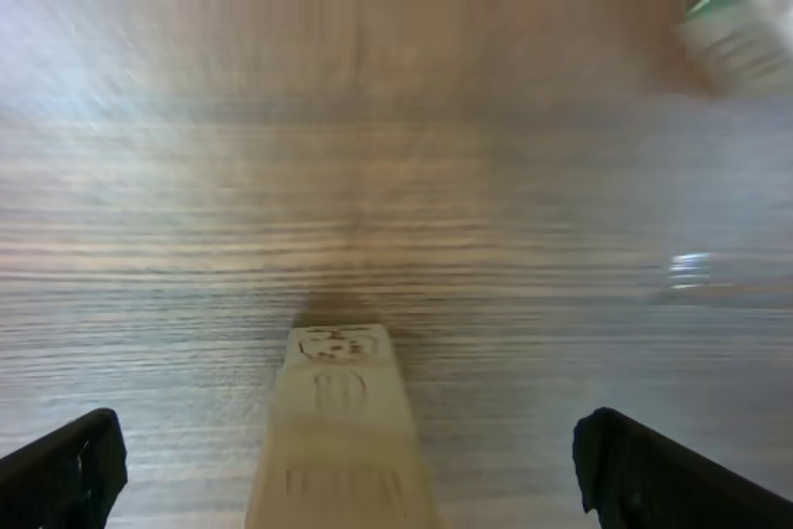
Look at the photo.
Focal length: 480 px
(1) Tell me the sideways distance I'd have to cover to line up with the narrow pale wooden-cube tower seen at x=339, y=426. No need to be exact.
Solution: Something like 3 mm left.
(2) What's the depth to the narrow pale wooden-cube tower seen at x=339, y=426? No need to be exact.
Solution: It's roughly 100 mm from the lens.
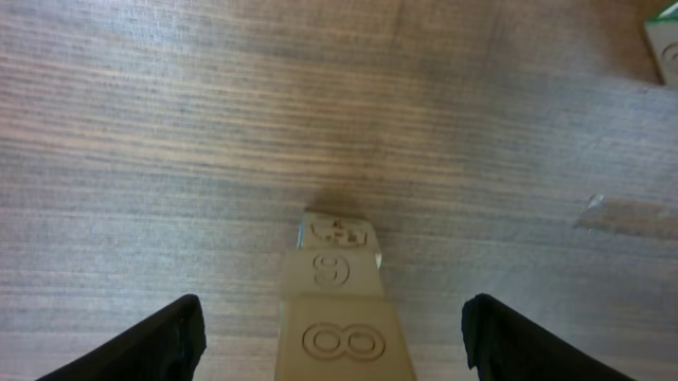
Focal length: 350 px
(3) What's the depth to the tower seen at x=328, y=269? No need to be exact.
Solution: It's roughly 108 mm from the lens.
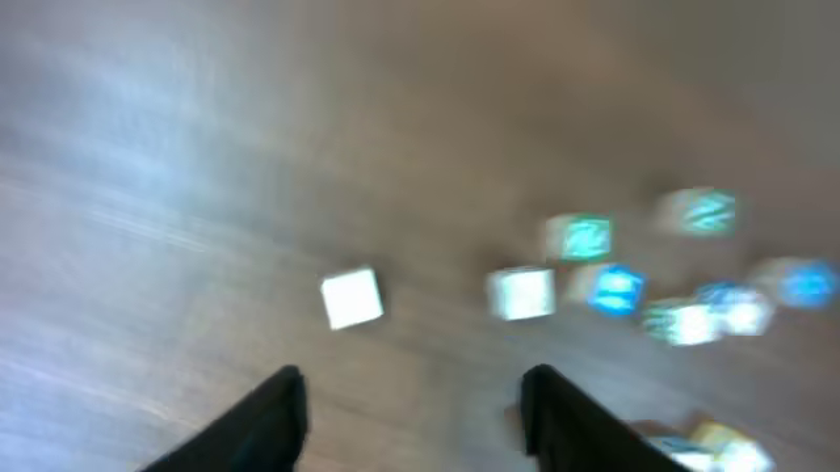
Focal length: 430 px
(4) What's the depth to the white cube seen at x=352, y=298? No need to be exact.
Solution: It's roughly 277 mm from the lens.
